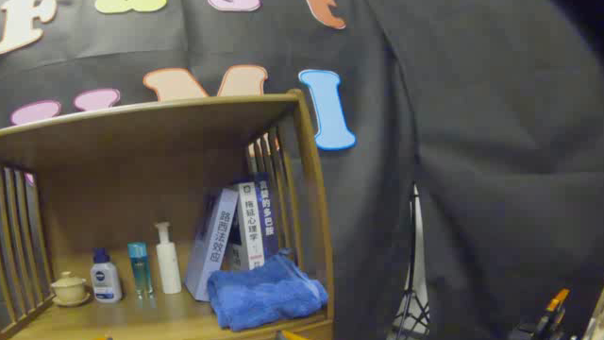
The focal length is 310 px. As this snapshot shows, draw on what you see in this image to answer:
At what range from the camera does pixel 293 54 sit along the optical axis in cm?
97.3

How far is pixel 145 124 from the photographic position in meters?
0.429

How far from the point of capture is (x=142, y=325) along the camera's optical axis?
0.395m

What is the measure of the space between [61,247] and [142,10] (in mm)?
833

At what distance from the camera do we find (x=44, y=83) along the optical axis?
59.0 cm

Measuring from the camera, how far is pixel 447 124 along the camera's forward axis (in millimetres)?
1067

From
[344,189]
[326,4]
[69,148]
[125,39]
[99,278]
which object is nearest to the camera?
[69,148]

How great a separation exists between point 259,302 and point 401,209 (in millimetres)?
798

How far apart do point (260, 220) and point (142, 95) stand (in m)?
0.484

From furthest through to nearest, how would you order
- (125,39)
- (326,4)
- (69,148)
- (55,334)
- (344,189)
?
1. (326,4)
2. (344,189)
3. (125,39)
4. (69,148)
5. (55,334)

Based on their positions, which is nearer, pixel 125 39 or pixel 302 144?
pixel 302 144

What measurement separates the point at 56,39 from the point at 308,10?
2.897 feet

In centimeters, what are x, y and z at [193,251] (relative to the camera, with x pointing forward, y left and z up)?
(64.9, 24.2, -21.3)

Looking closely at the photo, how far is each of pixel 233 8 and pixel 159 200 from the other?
30.58 inches

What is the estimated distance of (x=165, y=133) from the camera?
0.507 meters

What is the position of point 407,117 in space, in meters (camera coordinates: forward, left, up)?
(1.153, -0.423, 0.241)

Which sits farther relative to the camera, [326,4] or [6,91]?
[326,4]

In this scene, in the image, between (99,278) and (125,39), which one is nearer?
(99,278)

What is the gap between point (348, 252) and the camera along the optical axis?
92.8 centimetres

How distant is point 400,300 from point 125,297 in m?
1.006

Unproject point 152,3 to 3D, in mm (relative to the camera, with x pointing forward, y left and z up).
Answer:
(773, 395, 639)

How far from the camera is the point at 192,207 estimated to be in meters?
0.698

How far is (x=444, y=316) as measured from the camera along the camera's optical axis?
1.017 meters
